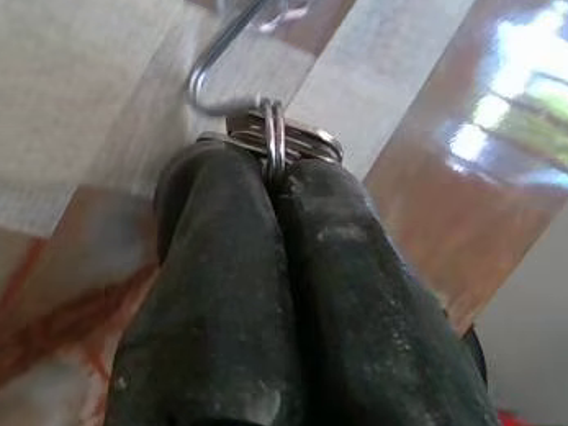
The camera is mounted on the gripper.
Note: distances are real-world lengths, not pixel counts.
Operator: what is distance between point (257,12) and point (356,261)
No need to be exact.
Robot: 5 cm
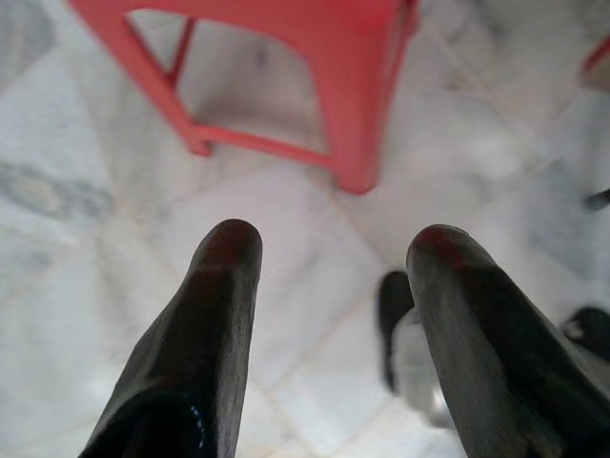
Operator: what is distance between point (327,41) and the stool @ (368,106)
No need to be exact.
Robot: 12 cm
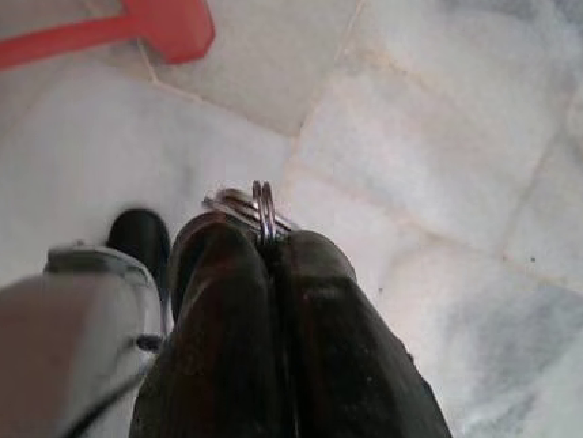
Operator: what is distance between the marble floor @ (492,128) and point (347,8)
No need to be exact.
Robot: 22 cm
